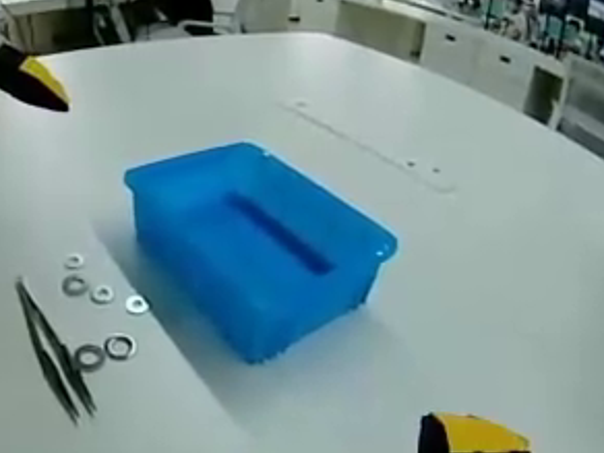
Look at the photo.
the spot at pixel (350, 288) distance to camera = 10.6in
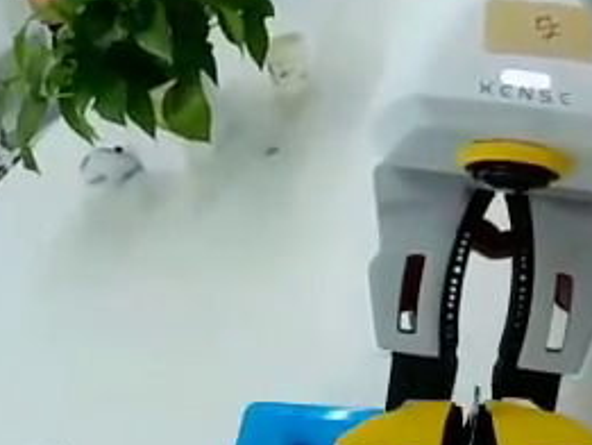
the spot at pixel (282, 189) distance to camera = 21.2in
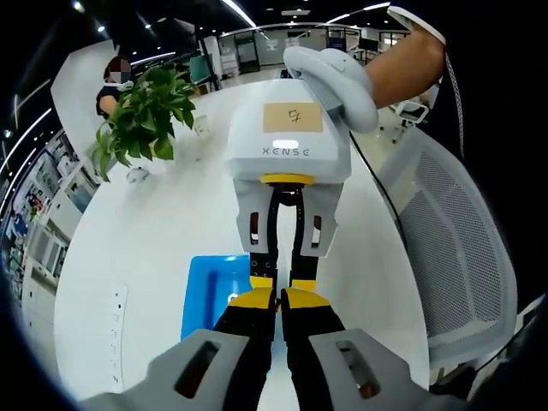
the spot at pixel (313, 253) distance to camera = 5.6in
